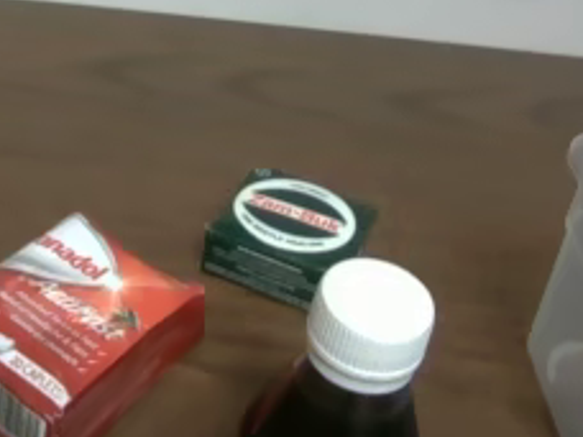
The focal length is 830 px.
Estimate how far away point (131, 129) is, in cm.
47.9
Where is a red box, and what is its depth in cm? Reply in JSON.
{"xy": [42, 346], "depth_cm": 28.1}
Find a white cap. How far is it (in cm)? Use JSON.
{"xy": [372, 313], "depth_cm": 20.4}
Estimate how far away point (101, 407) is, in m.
0.287
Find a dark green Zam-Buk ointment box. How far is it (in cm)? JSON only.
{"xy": [292, 226], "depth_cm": 37.2}
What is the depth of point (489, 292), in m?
0.391
